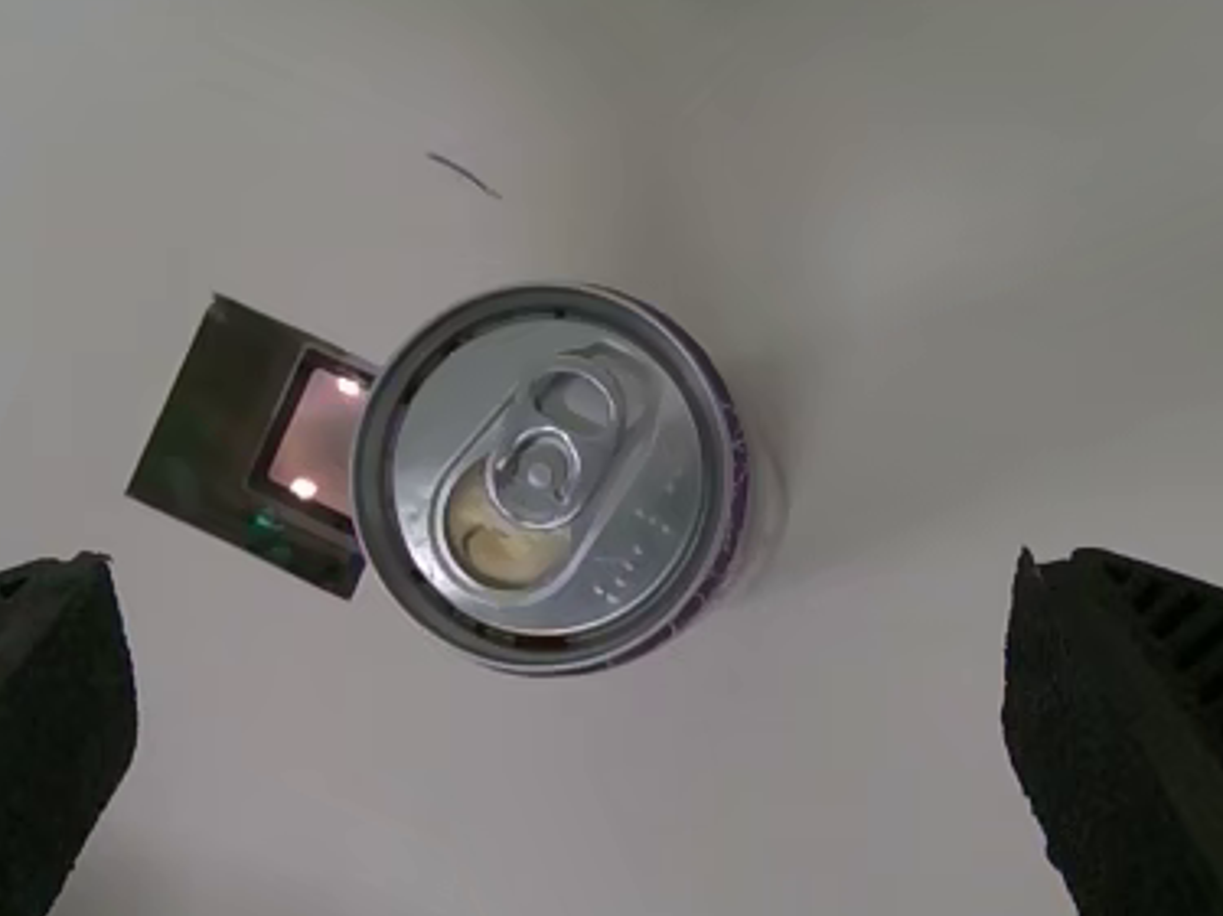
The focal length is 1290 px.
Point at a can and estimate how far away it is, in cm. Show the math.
Position in the image: (562, 493)
Opposite edges: (462, 304), (637, 654)
Size in the image = √((637 − 462)² + (654 − 304)²) = 391 px
Physical size ≈ 5.6 cm
Depth = focal length × physical size ÷ size in the image = 1290 × 5.6 ÷ 391 = 18.5 cm
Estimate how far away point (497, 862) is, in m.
0.336
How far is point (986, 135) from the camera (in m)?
0.324
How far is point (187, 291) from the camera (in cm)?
35.3
